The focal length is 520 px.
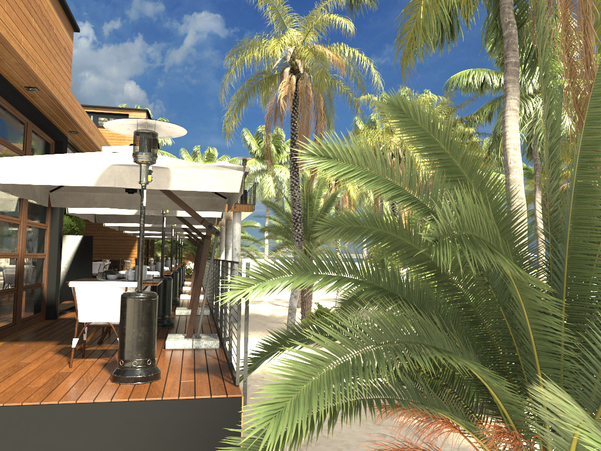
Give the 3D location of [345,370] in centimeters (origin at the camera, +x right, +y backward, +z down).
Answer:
(24, -277, 82)

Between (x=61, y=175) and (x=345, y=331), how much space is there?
10.7ft

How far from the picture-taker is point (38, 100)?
663 centimetres

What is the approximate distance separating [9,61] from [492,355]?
5.38 metres

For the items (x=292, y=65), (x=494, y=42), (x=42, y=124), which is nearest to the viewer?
(x=42, y=124)

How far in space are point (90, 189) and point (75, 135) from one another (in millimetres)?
2036

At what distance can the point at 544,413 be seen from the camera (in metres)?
3.32

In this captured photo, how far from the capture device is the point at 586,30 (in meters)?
5.33

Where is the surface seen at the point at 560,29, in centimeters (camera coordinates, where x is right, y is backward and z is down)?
(1176, -2357, -842)

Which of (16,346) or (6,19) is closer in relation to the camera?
(6,19)

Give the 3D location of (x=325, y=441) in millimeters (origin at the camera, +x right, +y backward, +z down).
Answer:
(395, -8235, 3570)

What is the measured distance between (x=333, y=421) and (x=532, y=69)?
1267 cm

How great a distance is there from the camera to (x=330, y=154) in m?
3.66

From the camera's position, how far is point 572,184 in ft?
11.3

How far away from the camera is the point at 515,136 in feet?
35.9

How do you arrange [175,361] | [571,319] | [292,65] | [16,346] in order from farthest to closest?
1. [292,65]
2. [16,346]
3. [175,361]
4. [571,319]

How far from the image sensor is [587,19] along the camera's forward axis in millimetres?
5378

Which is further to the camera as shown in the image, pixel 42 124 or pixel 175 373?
pixel 42 124

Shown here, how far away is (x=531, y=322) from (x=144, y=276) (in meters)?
4.10

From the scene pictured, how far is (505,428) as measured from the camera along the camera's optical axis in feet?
11.7

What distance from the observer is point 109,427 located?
3713 millimetres

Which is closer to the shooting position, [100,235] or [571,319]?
[571,319]

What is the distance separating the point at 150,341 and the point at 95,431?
0.82 metres
